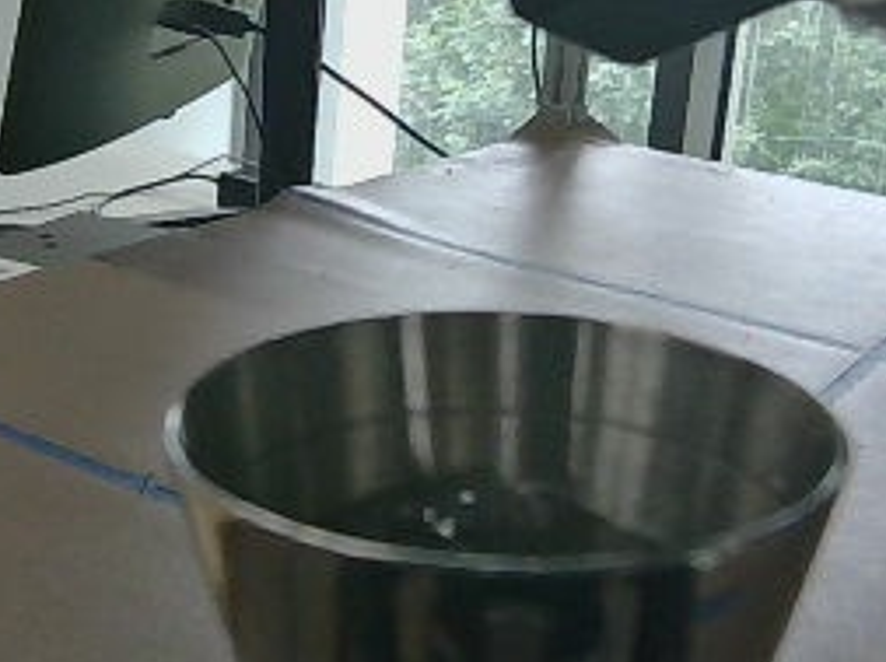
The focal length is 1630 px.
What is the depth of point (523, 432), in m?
0.147
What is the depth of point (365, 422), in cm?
14.1
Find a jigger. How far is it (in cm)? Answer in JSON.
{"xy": [502, 635], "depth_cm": 9.8}
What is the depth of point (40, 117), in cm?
97.8
